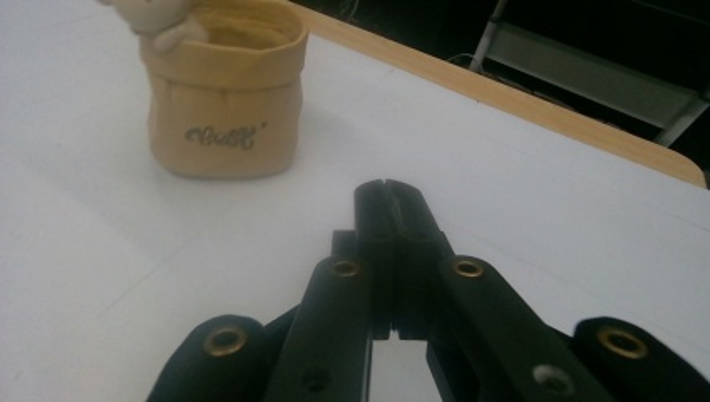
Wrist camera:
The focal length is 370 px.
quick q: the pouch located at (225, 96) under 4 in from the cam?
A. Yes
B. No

B

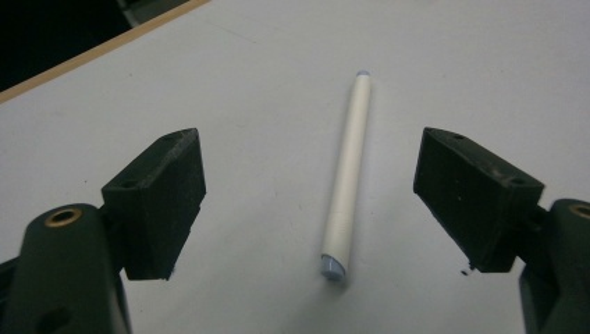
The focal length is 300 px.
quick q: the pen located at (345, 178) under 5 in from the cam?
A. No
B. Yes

A

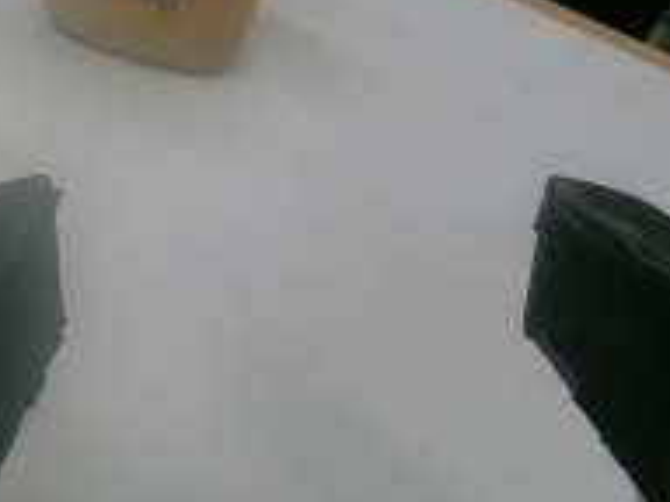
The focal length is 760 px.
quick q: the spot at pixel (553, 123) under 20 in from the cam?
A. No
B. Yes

B

